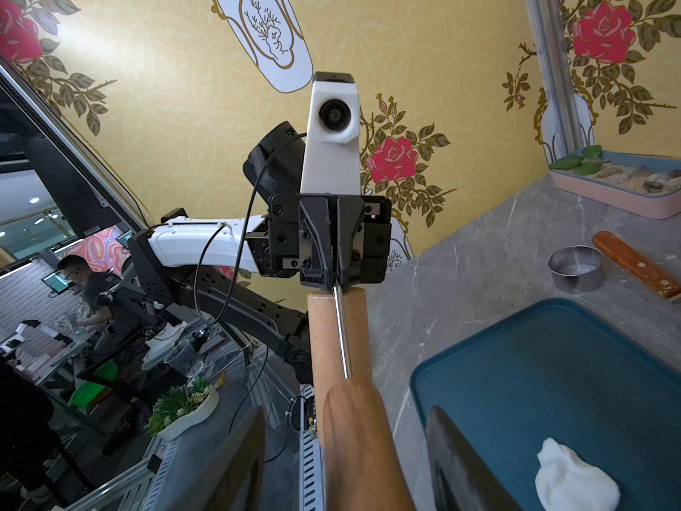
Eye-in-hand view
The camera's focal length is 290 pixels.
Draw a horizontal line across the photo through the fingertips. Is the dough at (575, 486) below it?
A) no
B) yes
B) yes
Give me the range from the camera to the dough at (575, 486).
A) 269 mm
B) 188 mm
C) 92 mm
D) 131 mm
A) 269 mm
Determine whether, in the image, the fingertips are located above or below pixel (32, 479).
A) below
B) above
B) above
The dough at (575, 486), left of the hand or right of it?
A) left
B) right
B) right
